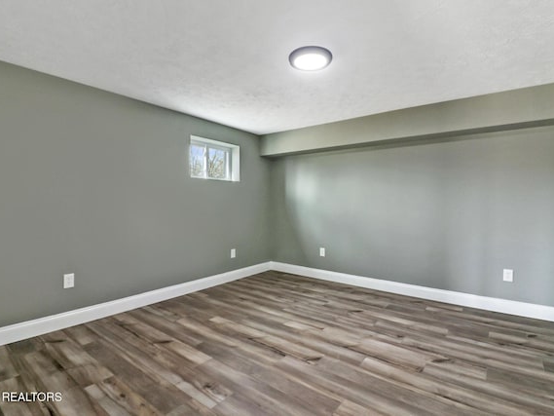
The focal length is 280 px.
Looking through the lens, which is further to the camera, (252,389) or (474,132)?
(474,132)

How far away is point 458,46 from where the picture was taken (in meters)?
1.93

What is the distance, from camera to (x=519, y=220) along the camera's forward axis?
2842mm

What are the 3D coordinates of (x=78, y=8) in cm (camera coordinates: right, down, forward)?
(-114, -115, 165)

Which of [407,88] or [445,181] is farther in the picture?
[445,181]

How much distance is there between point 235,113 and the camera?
3.47 m

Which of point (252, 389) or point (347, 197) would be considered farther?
point (347, 197)

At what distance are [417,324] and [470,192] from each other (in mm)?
1626

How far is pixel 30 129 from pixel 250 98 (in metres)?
1.95

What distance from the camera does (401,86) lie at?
102 inches

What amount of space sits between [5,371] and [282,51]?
2900 mm

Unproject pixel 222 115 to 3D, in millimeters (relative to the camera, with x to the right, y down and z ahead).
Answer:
(-687, -1172, 3566)

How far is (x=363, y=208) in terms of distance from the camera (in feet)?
12.7

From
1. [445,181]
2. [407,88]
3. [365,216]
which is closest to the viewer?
[407,88]

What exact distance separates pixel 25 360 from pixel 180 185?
2110mm

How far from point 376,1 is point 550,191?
8.71ft

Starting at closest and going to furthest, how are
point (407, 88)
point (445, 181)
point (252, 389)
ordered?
point (252, 389)
point (407, 88)
point (445, 181)

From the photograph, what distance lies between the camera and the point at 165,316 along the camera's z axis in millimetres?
2858

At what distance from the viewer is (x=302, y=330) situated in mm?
2525

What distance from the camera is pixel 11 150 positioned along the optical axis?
235 centimetres

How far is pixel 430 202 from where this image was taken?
3.36 meters

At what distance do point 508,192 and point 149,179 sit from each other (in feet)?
12.9

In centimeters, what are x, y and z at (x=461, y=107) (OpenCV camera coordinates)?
(194, -106, 289)
